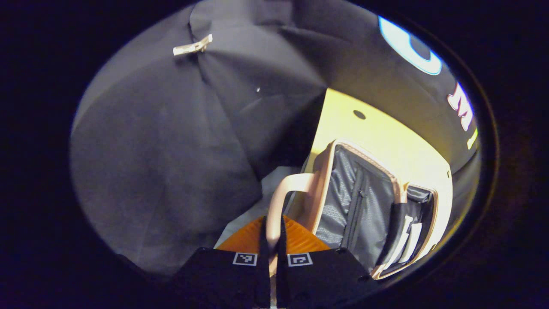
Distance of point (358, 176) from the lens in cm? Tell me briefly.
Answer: Roughly 23.5 centimeters from the viewpoint.
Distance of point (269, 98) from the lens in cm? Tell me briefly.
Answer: 49.2 centimeters from the camera.
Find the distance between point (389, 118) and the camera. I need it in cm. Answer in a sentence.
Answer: That's 46.3 centimeters.
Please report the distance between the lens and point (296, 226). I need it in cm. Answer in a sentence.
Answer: Point (296, 226) sits about 11.2 centimeters away.
